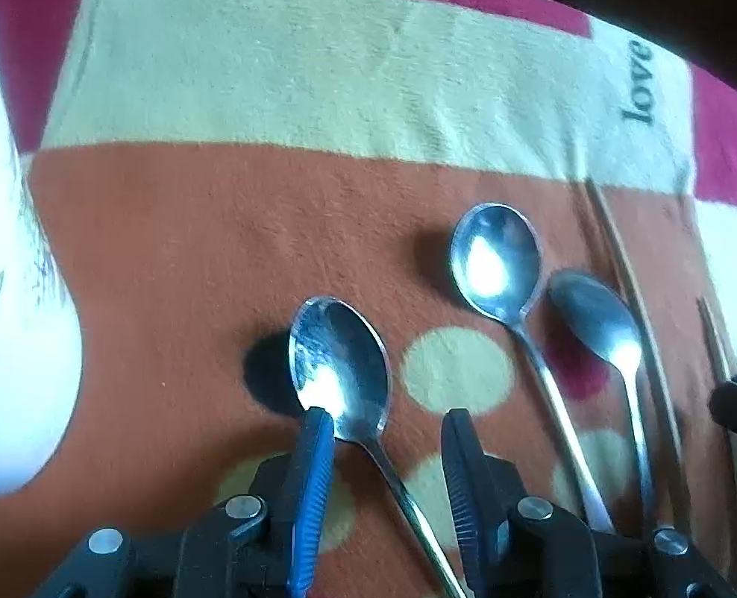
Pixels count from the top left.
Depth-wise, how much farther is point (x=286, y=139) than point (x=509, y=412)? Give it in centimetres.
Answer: About 3 centimetres
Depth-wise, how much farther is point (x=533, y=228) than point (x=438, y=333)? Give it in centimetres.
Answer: About 3 centimetres
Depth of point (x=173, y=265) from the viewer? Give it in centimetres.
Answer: About 15 centimetres
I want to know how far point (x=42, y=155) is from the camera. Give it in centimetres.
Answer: About 15 centimetres
